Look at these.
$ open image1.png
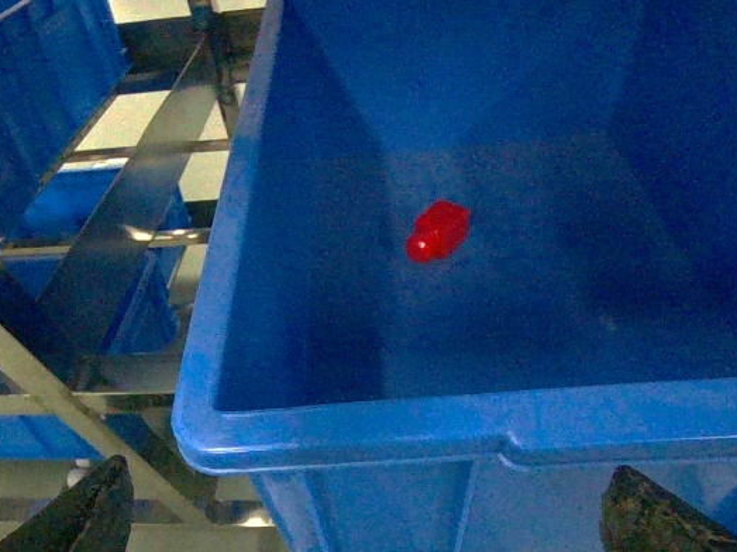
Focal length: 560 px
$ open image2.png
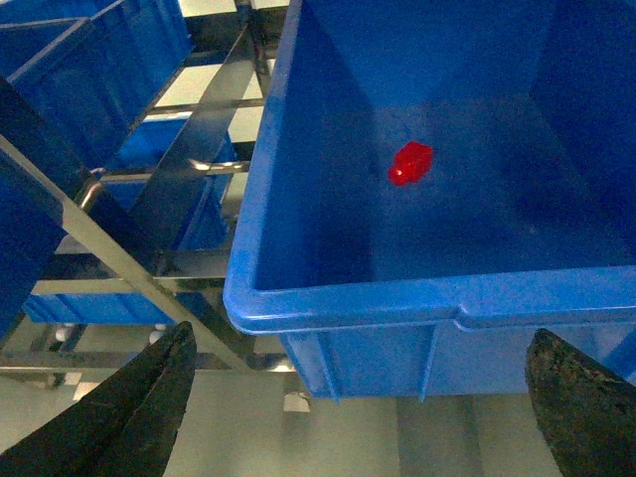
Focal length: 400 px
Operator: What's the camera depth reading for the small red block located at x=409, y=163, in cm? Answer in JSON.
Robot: {"estimate_cm": 49.3}
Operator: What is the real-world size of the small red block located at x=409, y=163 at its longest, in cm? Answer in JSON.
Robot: {"estimate_cm": 6.7}
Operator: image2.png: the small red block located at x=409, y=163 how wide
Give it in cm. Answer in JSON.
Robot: {"estimate_cm": 4.4}
